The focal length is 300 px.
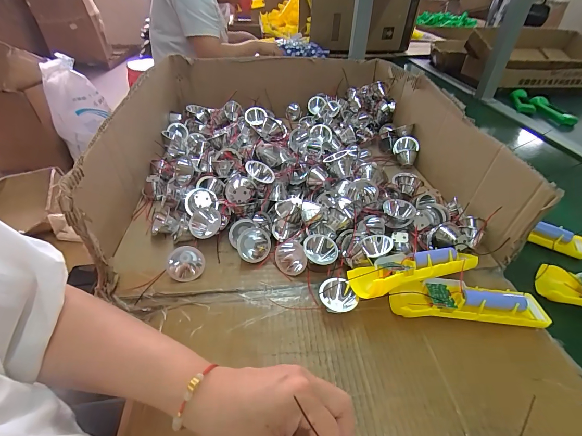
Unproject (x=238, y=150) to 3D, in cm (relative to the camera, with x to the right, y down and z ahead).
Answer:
(-7.9, -10.2, 45.4)

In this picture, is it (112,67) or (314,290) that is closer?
(314,290)

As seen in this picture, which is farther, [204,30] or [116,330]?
[204,30]

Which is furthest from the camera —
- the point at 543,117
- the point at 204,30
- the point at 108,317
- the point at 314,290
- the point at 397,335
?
the point at 204,30

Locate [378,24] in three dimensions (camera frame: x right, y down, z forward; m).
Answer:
(0.302, -0.666, 1.034)

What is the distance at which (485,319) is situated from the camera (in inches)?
12.33

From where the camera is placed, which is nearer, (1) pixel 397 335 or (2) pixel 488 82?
(1) pixel 397 335

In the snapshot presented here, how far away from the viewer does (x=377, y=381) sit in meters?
0.290

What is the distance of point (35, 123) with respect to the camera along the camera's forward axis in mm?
1153

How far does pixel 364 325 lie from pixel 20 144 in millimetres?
1455

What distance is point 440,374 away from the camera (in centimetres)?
29.2

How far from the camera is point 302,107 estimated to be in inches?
27.97

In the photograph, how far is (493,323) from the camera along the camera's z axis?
0.322 m

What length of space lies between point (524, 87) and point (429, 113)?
477mm

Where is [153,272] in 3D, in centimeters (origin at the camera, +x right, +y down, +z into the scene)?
(-16.7, 6.7, 36.5)

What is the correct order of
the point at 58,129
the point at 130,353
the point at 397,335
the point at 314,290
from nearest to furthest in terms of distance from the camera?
1. the point at 130,353
2. the point at 397,335
3. the point at 314,290
4. the point at 58,129

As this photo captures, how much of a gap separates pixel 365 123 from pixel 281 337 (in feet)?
1.518

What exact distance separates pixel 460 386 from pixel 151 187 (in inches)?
18.10

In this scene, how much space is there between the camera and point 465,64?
88.8 centimetres

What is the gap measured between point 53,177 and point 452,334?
0.888 meters

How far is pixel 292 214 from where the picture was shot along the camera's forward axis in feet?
1.281

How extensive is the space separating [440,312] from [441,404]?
3.36 inches

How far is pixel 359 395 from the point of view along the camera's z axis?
28.0cm
